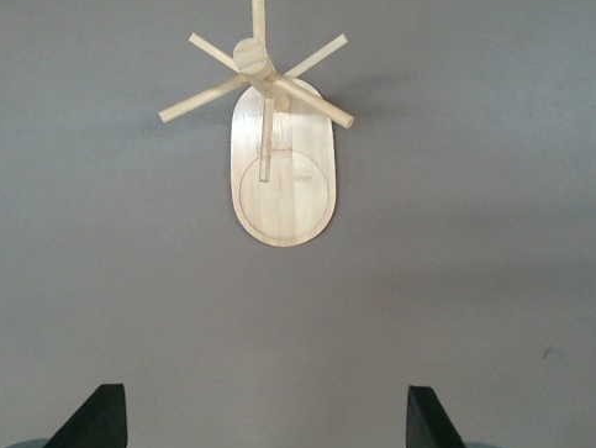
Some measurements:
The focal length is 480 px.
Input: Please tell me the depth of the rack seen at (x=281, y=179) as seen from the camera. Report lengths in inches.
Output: 23.8 inches
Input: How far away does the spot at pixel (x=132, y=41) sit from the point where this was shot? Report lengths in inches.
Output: 23.1 inches
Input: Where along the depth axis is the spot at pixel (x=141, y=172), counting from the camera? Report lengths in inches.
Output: 24.2 inches
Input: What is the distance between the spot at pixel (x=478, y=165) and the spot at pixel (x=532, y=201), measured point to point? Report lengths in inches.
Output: 3.3 inches
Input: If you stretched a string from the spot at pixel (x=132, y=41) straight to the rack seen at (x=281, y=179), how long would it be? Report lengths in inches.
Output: 9.8 inches
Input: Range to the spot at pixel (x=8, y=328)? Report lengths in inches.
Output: 25.8 inches
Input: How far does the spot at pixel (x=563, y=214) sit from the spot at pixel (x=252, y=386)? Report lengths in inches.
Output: 18.5 inches
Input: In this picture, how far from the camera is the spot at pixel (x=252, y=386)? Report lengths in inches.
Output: 25.9 inches
